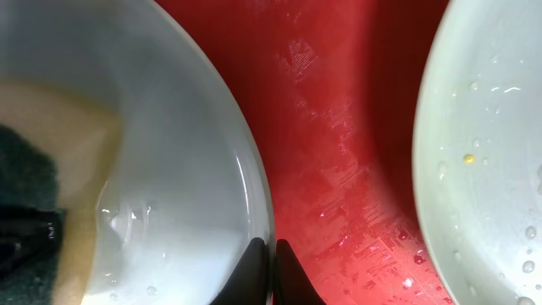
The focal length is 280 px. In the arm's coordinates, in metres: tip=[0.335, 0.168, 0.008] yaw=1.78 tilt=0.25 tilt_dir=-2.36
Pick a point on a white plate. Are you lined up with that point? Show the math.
White plate: pixel (478, 198)
Going straight down, the gripper lands at: (272, 235)
Offset right in the image ≈ 0.069 m
Offset up in the image ≈ 0.020 m
Image right, in the arm's axes = (cos(yaw), sin(yaw)) = (cos(1.78), sin(1.78)) = (-0.208, 0.978)
Image up, in the arm's axes = (-sin(yaw), cos(yaw)) = (-0.978, -0.208)
Move = offset right · image right + offset up · image up = 0.069 · (-0.208, 0.978) + 0.020 · (-0.978, -0.208) = (-0.034, 0.063) m
Goal = tip + move = (0.335, 0.168) + (-0.034, 0.063) = (0.301, 0.231) m
Distance to move = √((-0.034)² + 0.063²) = 0.072 m
Lined up (within 0.02 m)? 0.072 ≥ 0.02, so no
